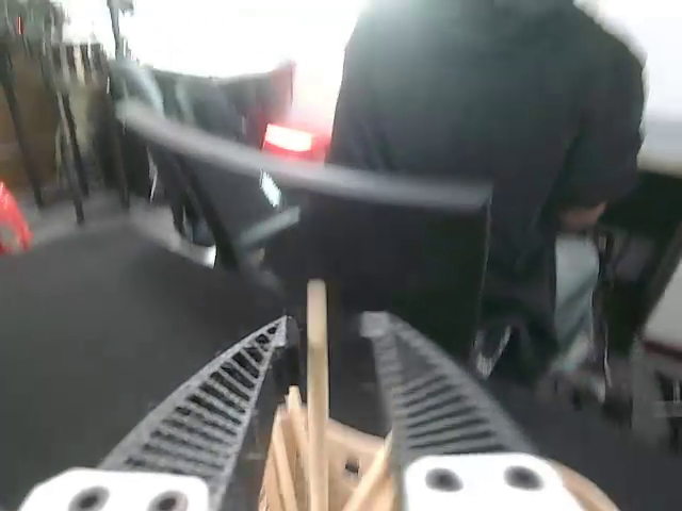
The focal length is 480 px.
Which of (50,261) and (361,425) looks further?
(50,261)

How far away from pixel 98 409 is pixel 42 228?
1835 millimetres

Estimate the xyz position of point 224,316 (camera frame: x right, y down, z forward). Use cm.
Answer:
(-12.5, 6.0, 47.4)

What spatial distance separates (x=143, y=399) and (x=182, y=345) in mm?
63

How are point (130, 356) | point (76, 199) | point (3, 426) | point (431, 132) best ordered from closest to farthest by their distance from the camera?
point (3, 426) → point (130, 356) → point (431, 132) → point (76, 199)

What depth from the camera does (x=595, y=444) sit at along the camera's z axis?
0.387 m

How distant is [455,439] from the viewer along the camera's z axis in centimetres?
8.5

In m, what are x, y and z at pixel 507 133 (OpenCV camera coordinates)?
(0.168, -0.131, 0.514)

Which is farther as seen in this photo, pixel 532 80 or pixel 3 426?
pixel 532 80

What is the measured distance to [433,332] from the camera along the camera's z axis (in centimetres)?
51.8

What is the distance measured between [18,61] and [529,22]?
2.155 m

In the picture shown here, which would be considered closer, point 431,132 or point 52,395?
point 52,395

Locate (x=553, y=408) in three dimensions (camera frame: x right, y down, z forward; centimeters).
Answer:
(17.5, 13.1, 41.5)

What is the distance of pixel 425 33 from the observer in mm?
500

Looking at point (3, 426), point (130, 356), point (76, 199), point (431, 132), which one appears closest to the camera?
point (3, 426)

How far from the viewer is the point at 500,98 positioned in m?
0.502

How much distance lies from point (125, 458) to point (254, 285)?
1.465ft

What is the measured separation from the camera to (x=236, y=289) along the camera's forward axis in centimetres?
51.2

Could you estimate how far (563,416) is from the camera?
408 millimetres

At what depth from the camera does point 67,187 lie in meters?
2.186

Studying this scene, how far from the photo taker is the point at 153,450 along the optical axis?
0.081 metres

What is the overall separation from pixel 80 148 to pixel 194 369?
2154 millimetres

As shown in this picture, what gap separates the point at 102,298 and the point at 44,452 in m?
0.177
